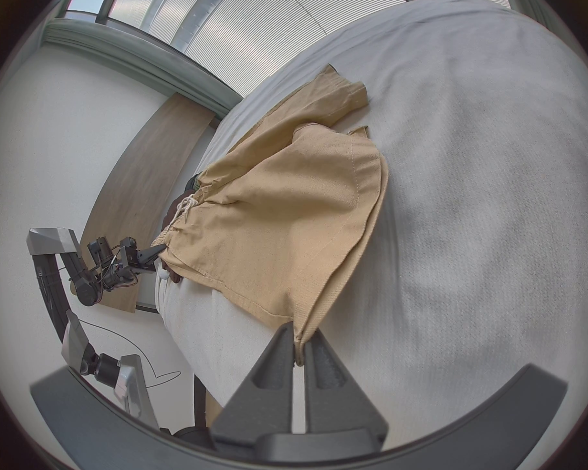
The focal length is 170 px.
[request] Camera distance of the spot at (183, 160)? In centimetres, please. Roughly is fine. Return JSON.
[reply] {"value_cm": 94}
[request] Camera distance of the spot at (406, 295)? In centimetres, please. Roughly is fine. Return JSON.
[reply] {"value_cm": 9}
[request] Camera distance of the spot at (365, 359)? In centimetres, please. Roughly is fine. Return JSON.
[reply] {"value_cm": 10}
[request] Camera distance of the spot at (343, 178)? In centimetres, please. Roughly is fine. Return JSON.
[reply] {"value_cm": 12}
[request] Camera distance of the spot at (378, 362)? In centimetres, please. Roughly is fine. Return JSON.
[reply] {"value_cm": 9}
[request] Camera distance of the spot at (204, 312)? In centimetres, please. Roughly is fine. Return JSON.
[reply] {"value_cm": 28}
